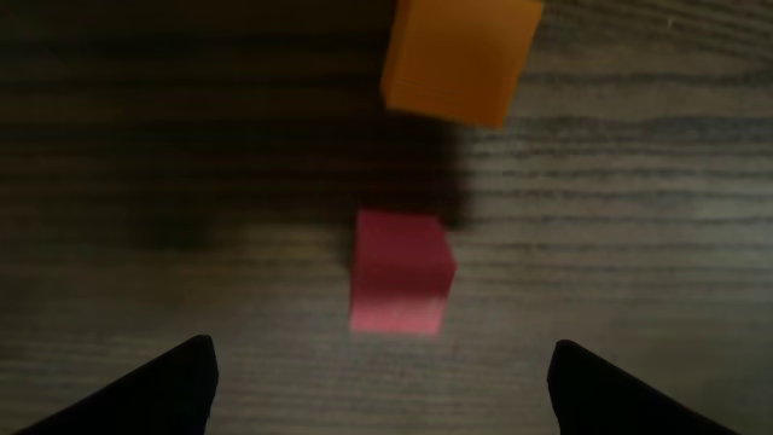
Question: After rotating the image 180 degrees, would the small orange cube @ (459, 54) be shown higher than the small pink cube @ (402, 272)?
Answer: no

Question: Which is nearer to bumping into the top border of the picture: the small pink cube @ (402, 272) or the small orange cube @ (459, 54)?
Answer: the small orange cube

